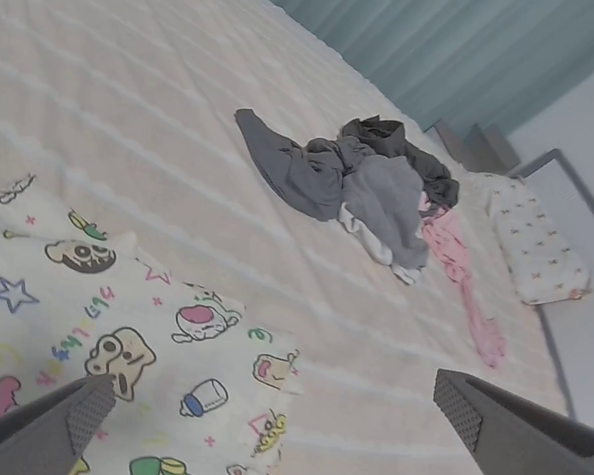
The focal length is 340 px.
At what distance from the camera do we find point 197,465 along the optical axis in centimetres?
19.6

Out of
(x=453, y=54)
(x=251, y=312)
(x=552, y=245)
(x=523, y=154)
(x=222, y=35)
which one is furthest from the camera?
(x=523, y=154)

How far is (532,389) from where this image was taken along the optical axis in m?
0.83

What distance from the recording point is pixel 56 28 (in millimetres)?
336

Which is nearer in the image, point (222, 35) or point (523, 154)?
point (222, 35)

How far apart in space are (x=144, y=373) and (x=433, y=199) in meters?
0.75

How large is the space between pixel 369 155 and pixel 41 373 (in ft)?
1.89

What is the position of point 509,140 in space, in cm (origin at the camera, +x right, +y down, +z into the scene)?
(124.3, -54.2, 176.4)

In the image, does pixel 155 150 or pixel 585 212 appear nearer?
pixel 155 150

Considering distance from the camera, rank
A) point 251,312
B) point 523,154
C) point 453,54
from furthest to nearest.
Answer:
point 523,154 > point 453,54 > point 251,312

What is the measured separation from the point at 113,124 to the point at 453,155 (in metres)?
1.67

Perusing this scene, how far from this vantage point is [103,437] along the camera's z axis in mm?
170

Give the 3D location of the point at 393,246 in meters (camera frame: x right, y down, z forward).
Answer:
(0.157, 0.015, 0.548)

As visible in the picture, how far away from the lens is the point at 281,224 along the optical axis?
1.464ft

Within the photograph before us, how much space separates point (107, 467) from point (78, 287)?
0.376 feet

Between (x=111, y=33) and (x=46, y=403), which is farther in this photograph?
(x=111, y=33)

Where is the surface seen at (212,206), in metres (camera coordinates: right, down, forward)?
(-0.097, -0.035, 0.383)

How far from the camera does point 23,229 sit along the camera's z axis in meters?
0.21

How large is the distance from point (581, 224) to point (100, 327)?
5.791 feet

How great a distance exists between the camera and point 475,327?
0.71 metres

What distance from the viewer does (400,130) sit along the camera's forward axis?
2.227ft

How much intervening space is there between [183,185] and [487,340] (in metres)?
0.72

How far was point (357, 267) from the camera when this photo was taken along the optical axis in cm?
52.0
